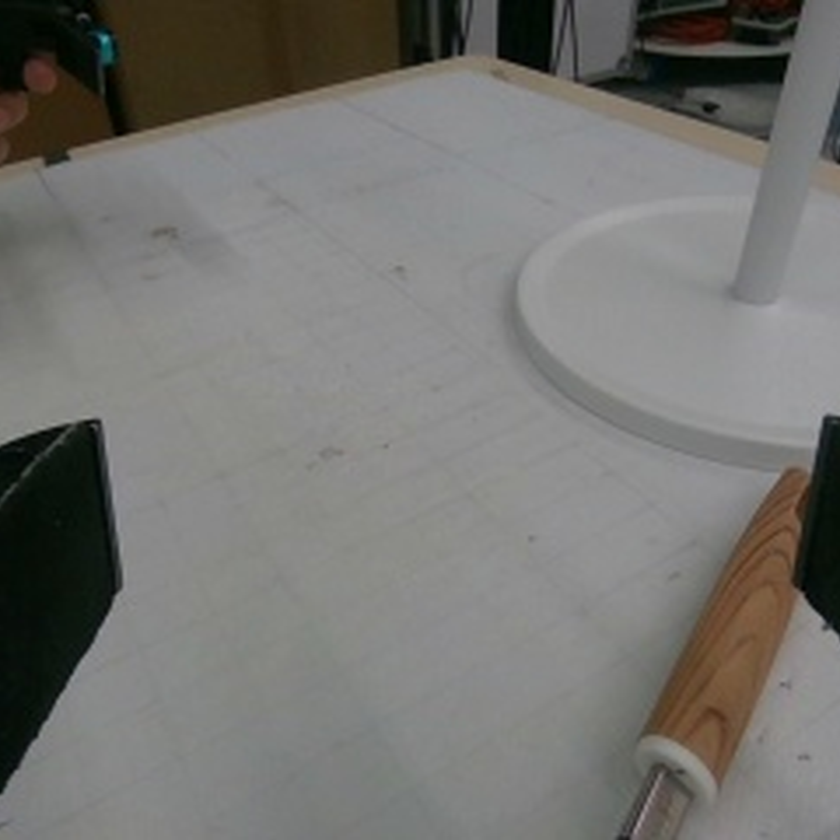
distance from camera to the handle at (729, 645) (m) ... 0.186
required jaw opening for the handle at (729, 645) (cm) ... 2.0
